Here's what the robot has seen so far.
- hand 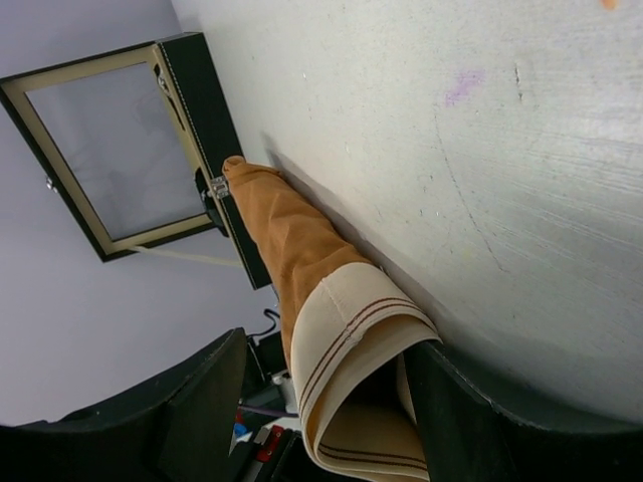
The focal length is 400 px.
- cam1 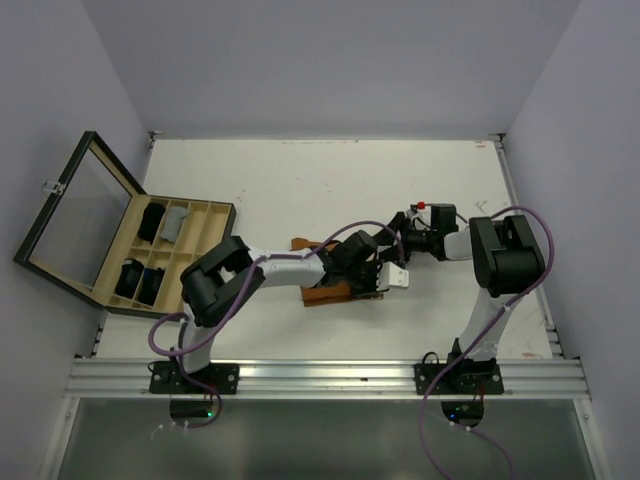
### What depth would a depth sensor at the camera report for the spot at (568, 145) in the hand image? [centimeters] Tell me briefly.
6.0 cm.

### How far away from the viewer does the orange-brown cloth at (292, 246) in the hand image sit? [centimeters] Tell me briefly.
17.7 cm or so.

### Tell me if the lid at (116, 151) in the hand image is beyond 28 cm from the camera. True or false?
true

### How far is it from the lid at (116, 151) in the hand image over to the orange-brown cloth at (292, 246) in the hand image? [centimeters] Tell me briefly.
63.5 cm or so.

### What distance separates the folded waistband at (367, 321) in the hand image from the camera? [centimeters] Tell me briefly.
Estimated at 12.6 cm.

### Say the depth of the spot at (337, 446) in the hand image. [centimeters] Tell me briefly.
13.5 cm.

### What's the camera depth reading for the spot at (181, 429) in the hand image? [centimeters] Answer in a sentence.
Its depth is about 7.0 cm.

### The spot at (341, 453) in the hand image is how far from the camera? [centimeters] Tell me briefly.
Estimated at 13.4 cm.

